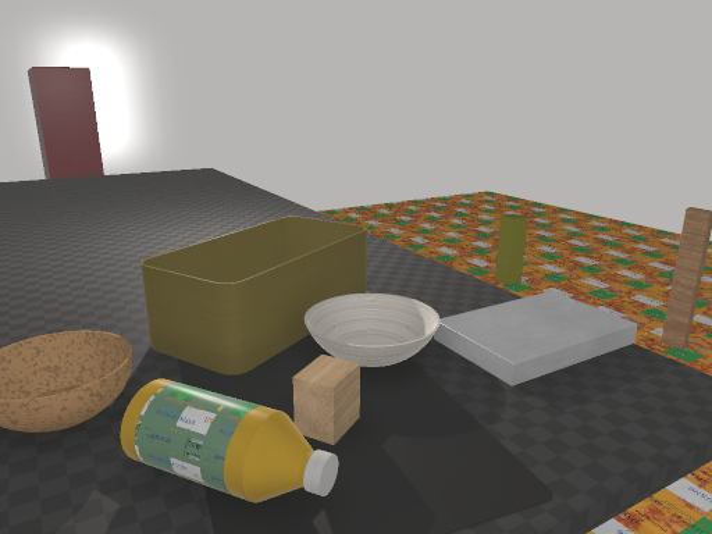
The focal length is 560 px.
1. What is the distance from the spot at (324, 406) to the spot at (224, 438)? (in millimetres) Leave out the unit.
106
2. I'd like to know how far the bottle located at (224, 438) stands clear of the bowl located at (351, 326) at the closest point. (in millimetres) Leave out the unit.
143
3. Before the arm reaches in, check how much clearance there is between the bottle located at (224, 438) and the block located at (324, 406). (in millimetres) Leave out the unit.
42
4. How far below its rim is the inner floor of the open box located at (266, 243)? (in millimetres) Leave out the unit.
104
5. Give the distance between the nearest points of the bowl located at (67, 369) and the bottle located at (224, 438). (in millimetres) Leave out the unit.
62
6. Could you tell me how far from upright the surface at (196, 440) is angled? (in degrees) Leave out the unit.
34
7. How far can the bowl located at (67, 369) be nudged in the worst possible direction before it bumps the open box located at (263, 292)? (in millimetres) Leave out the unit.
65
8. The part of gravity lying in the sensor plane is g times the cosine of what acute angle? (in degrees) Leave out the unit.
18
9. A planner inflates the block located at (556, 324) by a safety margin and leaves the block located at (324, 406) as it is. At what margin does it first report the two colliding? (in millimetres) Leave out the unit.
171
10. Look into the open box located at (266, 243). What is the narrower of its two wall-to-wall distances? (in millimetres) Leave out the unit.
148
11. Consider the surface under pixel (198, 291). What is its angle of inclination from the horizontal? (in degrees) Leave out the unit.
90
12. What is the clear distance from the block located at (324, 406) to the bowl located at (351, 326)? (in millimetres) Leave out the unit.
50
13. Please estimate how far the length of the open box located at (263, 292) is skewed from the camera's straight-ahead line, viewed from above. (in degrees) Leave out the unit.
31
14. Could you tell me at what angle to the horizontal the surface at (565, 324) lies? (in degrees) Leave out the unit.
0
